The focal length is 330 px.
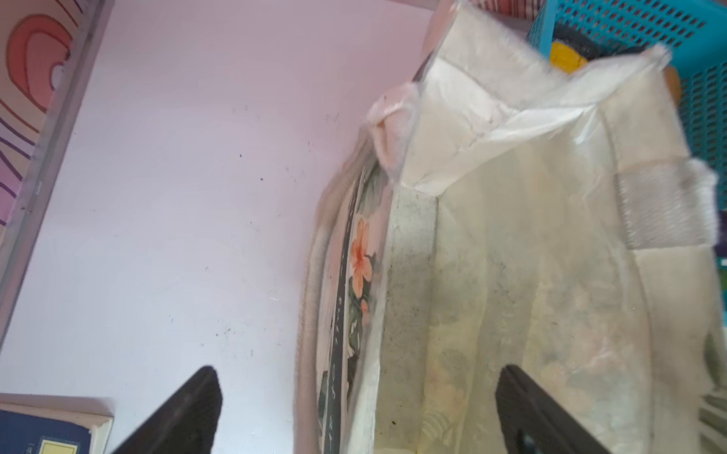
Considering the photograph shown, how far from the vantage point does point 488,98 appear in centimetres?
17.4

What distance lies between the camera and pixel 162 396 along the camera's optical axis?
1.055ft

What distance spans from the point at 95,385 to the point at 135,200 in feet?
0.544

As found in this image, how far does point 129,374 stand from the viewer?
0.319 m

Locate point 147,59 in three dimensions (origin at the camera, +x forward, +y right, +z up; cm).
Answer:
(36.5, -25.1, 18.3)

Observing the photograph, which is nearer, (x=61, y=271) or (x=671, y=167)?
(x=671, y=167)

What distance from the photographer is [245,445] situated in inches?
12.90

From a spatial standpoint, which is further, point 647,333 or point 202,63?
point 202,63

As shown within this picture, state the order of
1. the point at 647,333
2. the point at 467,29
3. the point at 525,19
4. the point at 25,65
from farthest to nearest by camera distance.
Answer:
1. the point at 525,19
2. the point at 25,65
3. the point at 647,333
4. the point at 467,29

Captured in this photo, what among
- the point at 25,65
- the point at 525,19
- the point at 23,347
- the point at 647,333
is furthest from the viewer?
the point at 525,19

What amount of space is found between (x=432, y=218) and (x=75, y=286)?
1.169ft

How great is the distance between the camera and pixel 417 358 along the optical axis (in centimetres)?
33.3

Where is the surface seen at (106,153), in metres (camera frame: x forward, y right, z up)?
(0.343, -0.275, 0.074)

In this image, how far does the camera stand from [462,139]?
21.8 centimetres

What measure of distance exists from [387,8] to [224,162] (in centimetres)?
29.0

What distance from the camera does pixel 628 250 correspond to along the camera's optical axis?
0.581 feet

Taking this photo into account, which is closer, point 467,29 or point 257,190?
point 467,29

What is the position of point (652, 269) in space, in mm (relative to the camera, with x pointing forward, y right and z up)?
(170, 145, -19)

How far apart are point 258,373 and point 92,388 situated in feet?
0.489

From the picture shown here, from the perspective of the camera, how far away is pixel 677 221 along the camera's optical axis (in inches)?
6.29

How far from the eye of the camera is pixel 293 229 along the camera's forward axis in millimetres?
364

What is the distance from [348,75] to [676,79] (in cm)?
41.7

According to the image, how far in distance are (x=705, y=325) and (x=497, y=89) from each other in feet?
0.451
